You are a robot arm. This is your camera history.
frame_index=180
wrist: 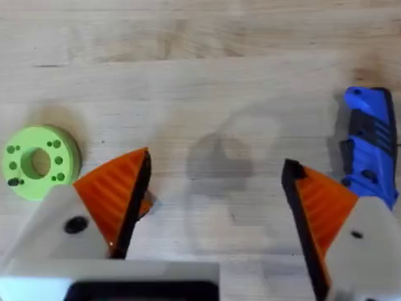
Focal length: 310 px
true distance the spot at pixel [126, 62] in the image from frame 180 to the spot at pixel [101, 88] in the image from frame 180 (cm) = 4.4
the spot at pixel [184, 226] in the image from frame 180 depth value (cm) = 35.9
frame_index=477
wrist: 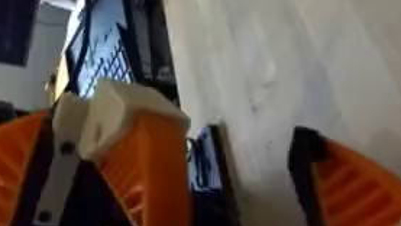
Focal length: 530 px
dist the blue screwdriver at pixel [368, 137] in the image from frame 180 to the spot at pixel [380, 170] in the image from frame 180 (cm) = 3.4
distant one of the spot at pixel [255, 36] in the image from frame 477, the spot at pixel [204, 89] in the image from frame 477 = spot at pixel [204, 89] in the image from frame 477
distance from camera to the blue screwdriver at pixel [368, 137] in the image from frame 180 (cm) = 29.2
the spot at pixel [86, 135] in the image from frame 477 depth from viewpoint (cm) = 25.5
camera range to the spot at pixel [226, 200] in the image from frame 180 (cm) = 35.0
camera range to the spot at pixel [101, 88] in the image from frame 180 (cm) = 36.7
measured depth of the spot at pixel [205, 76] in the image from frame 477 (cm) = 58.1
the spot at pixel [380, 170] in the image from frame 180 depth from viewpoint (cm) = 28.8
